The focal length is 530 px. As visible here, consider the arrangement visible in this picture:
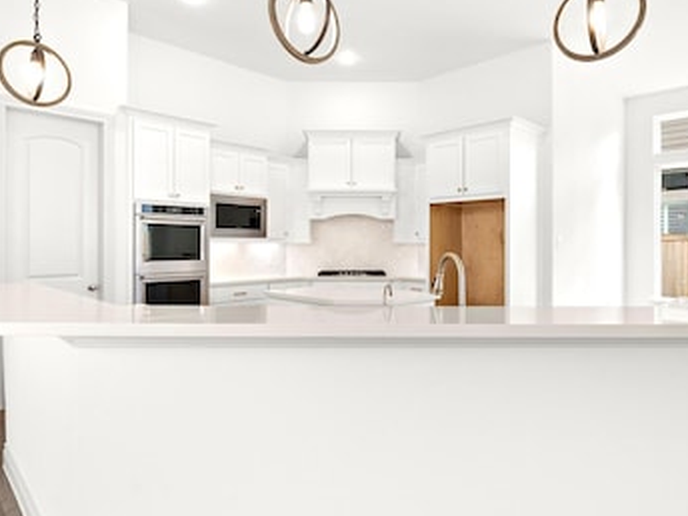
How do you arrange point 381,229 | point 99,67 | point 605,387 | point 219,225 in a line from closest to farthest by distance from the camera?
point 605,387
point 99,67
point 219,225
point 381,229

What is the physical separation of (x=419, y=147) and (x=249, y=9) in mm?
2566

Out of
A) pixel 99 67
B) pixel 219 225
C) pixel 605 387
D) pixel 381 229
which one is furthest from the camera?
pixel 381 229

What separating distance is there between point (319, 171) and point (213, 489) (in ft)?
15.4

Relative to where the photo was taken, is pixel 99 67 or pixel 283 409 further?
pixel 99 67

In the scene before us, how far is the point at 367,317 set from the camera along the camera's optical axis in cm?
171

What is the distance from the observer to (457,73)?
6042 mm

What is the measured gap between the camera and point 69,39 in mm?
4183

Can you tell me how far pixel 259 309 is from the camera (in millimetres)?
1884

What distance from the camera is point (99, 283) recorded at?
14.6ft

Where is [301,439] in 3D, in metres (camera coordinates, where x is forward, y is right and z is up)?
(1.73, -0.13, -0.58)

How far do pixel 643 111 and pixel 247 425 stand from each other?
7.08 metres

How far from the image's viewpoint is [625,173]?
6927 millimetres

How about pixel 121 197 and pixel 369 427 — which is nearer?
pixel 369 427

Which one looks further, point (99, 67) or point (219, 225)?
point (219, 225)

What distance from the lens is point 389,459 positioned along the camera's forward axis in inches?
67.7

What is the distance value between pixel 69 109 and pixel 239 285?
2.24 metres

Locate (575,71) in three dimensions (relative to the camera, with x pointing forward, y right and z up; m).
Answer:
(5.49, 2.48, 2.00)

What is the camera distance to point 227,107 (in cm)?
600

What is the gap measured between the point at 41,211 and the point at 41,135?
0.58m

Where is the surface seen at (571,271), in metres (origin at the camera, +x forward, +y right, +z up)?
(5.50, 2.41, -0.13)

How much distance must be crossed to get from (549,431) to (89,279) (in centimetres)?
384

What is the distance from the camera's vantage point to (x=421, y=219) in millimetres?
6013
